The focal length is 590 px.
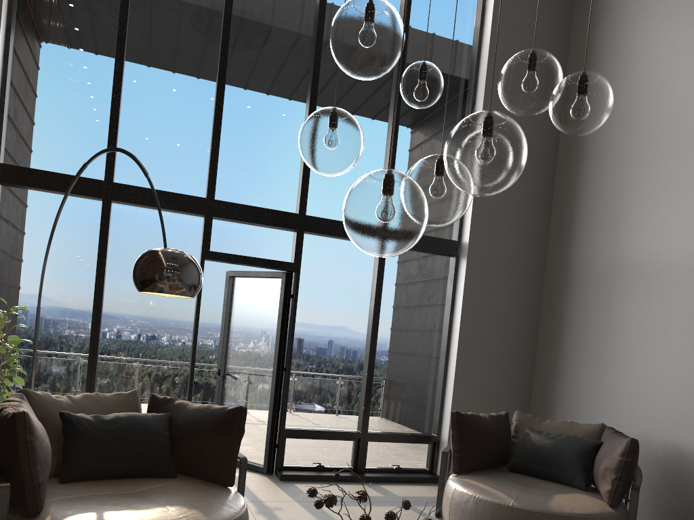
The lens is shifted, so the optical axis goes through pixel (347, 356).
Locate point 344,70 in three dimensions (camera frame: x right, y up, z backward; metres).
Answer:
(-0.01, 0.92, -1.90)

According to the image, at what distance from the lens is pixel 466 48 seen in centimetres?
620

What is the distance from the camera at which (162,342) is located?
538cm

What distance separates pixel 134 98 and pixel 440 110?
2.99 m

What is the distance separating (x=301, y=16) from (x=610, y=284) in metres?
3.84

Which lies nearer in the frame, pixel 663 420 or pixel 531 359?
pixel 663 420

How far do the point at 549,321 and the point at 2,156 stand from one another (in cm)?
528

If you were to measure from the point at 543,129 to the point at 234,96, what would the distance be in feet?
10.5

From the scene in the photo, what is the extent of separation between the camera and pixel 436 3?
239 inches

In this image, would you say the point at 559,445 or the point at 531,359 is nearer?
the point at 559,445

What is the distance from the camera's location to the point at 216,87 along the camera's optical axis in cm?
534

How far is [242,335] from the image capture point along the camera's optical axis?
6.05 m

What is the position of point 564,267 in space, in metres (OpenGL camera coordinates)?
(2.22, 0.91, -6.06)

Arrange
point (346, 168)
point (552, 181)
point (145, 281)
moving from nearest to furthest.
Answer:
point (346, 168)
point (145, 281)
point (552, 181)

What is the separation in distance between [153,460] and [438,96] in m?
2.60

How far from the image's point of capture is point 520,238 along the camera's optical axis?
20.5ft

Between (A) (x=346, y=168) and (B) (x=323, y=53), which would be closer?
(A) (x=346, y=168)

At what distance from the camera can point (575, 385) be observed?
5766 millimetres

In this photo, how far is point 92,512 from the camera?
2.89m

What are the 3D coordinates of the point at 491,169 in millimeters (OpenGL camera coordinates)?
(400, 517, -1639)

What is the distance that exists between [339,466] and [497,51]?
14.8ft

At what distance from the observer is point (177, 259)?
268 centimetres

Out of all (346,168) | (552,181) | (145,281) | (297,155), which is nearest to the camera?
(346,168)
